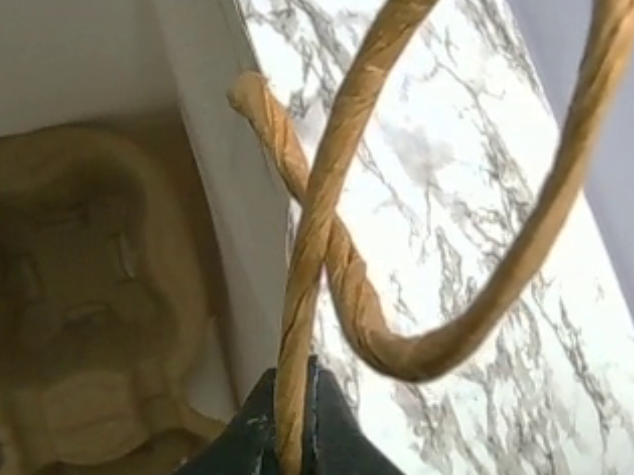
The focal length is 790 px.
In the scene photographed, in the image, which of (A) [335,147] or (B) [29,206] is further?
(B) [29,206]

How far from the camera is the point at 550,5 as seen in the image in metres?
0.646

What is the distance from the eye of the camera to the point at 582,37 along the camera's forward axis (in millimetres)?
628

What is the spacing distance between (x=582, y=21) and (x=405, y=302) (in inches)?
11.23

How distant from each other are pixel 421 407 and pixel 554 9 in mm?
351

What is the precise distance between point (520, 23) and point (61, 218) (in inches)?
19.40

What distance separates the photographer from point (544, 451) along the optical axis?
1.757ft

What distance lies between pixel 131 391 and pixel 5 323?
2.11 inches

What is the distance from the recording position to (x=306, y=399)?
0.122 meters

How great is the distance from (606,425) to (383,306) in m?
0.214

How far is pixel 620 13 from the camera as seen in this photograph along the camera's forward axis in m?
0.084

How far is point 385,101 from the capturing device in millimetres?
554

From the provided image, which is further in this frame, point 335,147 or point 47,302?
point 47,302

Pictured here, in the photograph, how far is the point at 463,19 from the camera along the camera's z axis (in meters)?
0.629

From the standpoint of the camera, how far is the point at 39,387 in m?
0.296

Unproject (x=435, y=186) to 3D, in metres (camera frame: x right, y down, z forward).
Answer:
(0.083, -0.035, 0.557)

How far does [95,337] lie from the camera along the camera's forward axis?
0.297 m

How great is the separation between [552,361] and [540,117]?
0.202 m

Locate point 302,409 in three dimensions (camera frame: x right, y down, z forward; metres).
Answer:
(-0.002, 0.026, 0.118)

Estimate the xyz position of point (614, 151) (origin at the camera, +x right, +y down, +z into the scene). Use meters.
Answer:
(0.236, -0.067, 0.625)
